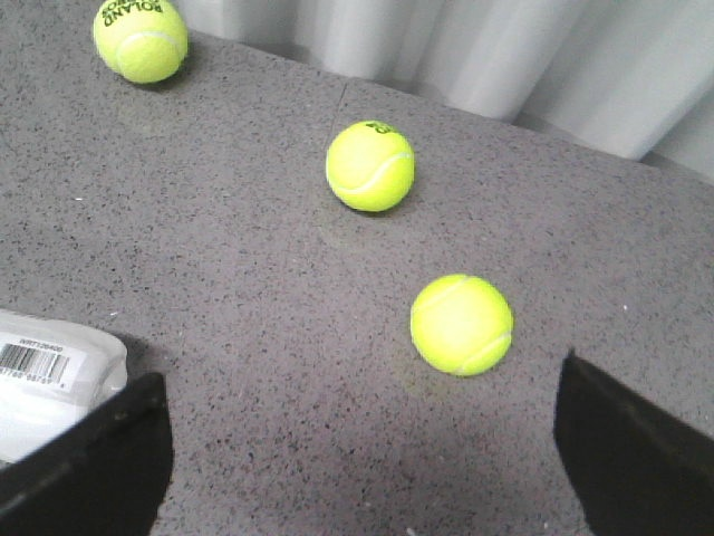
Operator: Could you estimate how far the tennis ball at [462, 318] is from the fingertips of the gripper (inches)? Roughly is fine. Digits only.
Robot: 9
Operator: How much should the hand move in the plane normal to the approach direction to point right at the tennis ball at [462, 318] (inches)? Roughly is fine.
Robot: right by 2, down by 3
